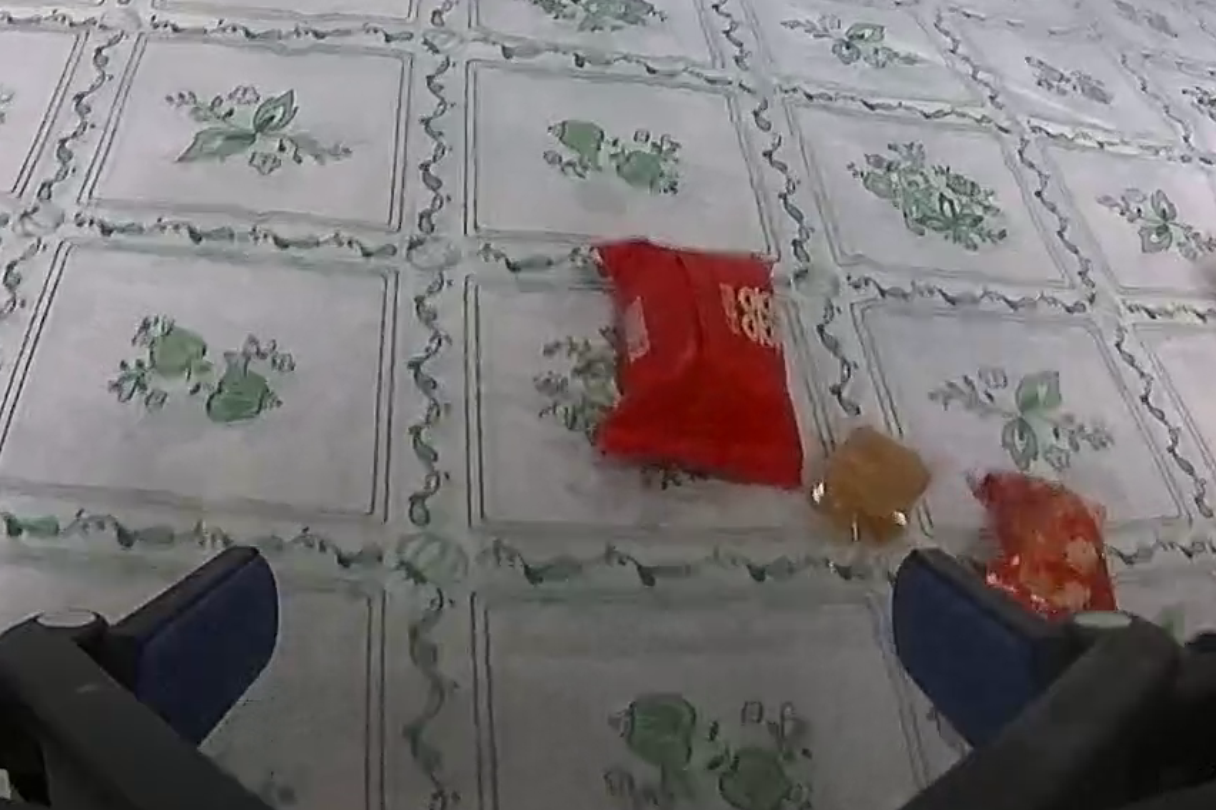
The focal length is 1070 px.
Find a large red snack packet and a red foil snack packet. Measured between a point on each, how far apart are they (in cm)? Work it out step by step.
Large red snack packet: at (704, 375), depth ≈ 22.6 cm
Red foil snack packet: at (1045, 536), depth ≈ 21.5 cm
Gap in the image plane ≈ 8.3 cm
Depth gap = 22.6 - 21.5 = 1.1 cm
Distance = √(gap in the image plane² + depth gap²) = √(8.3² + 1.1²) = 8.4 cm
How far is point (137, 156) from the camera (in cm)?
26.6
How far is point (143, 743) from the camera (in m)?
0.07
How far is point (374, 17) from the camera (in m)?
0.33
